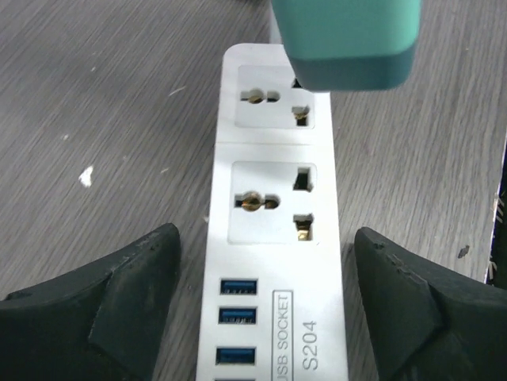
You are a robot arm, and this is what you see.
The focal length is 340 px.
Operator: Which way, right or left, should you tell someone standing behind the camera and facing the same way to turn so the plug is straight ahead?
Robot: right
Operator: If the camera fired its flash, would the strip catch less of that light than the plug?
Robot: yes
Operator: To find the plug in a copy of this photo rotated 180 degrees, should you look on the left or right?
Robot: left
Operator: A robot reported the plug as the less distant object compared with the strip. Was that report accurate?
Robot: yes
